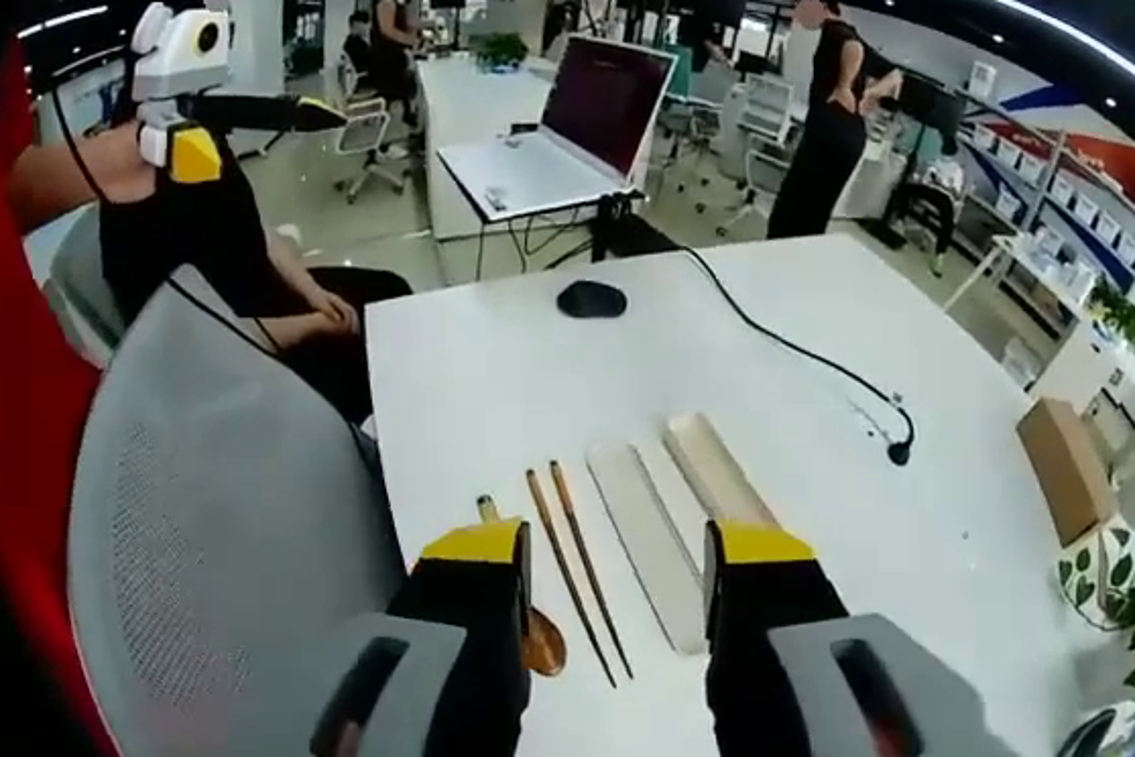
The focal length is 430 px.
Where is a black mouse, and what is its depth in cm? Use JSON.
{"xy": [582, 302], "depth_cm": 62.0}
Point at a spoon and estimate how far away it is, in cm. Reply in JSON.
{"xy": [542, 644], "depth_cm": 28.2}
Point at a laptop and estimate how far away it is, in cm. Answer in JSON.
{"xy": [578, 155], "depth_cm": 79.2}
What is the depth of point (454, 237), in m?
2.245
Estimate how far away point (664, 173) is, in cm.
324.3
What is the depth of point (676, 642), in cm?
30.1
